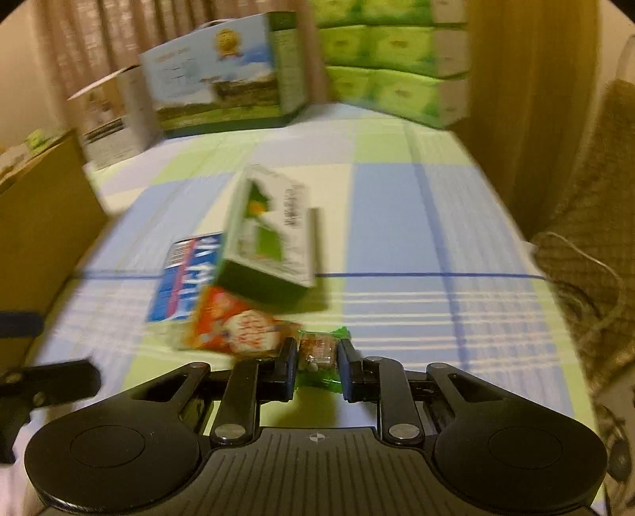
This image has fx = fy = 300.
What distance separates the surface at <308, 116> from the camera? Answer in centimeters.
47.4 cm
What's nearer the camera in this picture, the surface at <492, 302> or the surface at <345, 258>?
the surface at <492, 302>
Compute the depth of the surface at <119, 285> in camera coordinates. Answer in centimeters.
23.7 cm
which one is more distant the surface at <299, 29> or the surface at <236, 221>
the surface at <299, 29>
